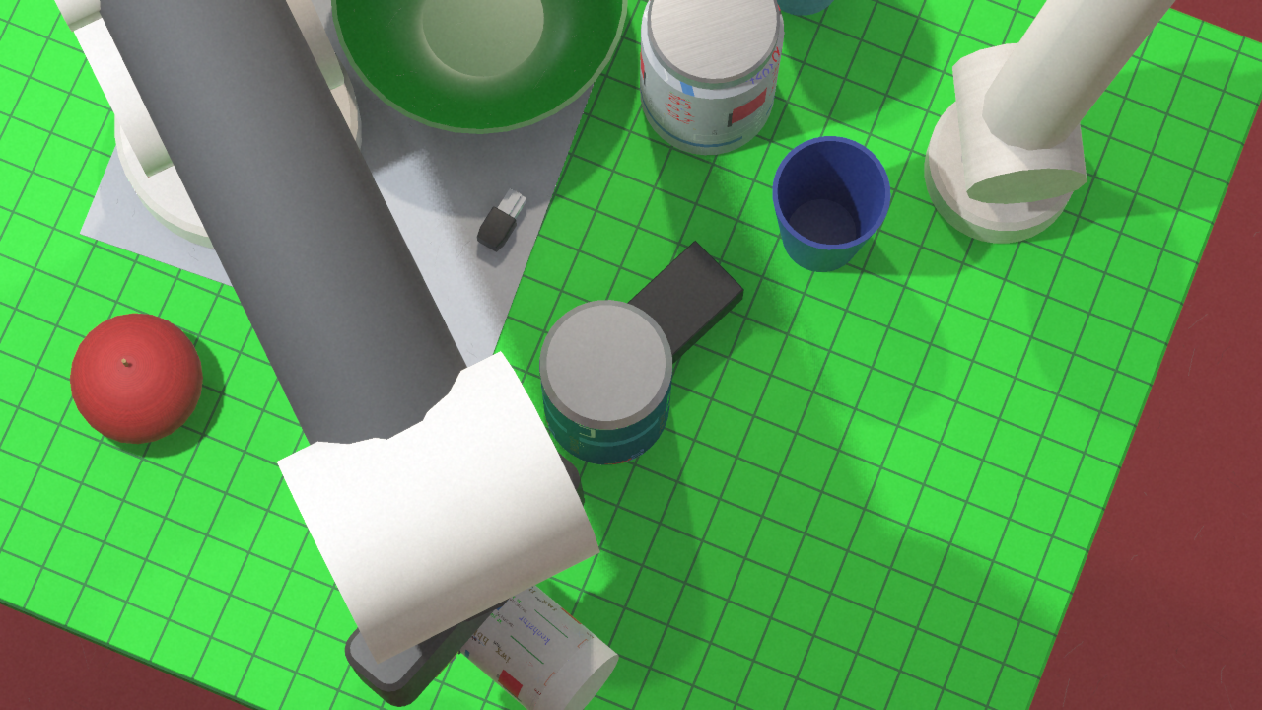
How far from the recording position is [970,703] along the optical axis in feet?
5.573

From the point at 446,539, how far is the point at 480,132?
1.363ft

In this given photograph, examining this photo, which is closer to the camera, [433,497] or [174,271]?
[433,497]

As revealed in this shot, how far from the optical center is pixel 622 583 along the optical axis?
1714mm

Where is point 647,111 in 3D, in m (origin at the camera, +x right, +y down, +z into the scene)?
(0.010, -0.145, 1.758)

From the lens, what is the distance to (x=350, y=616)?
170.9 centimetres

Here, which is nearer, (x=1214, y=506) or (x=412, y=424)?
(x=412, y=424)

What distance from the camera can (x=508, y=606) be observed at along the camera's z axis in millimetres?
1598

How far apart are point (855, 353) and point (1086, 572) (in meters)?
0.987

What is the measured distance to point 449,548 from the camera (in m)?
1.366

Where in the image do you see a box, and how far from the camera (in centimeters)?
(688, 298), 172.7 centimeters

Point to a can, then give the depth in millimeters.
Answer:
(606,382), 1628 millimeters

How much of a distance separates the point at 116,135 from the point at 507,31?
24.3cm

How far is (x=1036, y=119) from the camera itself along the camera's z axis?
1593 mm

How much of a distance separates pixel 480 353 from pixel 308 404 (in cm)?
35.1

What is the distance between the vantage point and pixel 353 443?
1.385m

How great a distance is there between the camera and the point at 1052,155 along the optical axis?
1640 mm

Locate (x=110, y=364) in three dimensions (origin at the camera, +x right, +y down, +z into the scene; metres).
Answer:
(-0.295, 0.005, 1.672)
